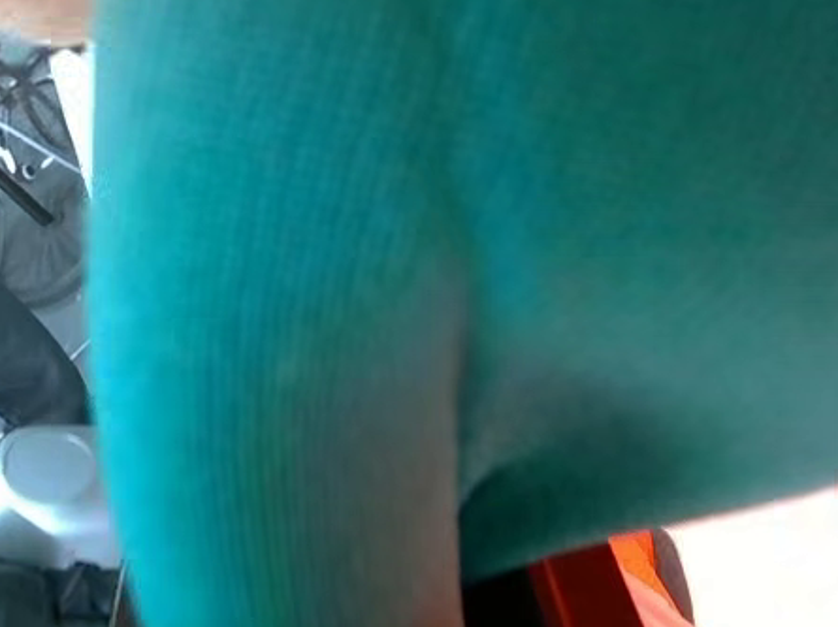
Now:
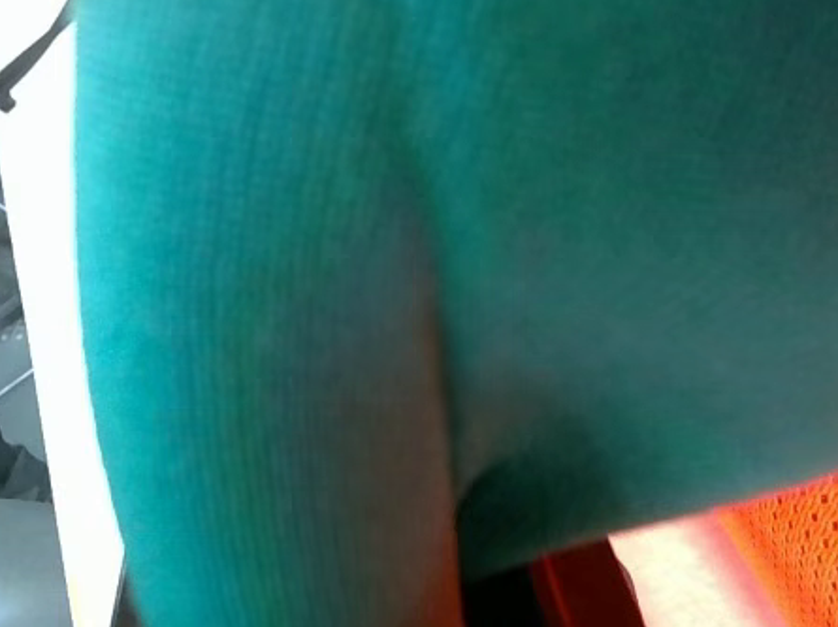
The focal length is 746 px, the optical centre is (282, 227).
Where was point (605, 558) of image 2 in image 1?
on the gripper
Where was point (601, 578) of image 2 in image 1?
on the gripper
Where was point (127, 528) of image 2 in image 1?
on the gripper
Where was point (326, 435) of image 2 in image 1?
moved
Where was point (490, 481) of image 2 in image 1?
on the gripper
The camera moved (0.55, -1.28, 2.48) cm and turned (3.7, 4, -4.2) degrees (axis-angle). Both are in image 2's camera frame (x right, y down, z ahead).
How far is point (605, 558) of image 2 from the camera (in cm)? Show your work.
In image 1: it moves with the camera, so can't triangulate
Depth by eye ≈ 6.5 cm
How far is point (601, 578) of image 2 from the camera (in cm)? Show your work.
In image 1: it moves with the camera, so can't triangulate
Depth by eye ≈ 6.3 cm
